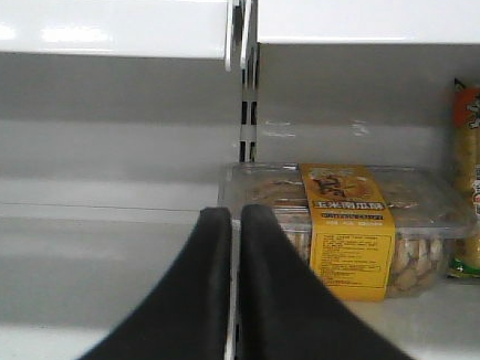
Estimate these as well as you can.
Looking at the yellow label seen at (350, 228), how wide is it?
7.4 cm
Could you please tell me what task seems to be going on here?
Picking or stocking shelf items
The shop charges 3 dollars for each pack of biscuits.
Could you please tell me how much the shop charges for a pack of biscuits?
The shop charges 3 dollars for each pack.
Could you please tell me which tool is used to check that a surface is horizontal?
A spirit level
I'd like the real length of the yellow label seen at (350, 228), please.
14.1 cm
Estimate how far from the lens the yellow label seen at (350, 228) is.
48.0 cm
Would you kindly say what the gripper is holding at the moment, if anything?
Nothing that can be seen
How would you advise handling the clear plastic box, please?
Grip gently and keep it level
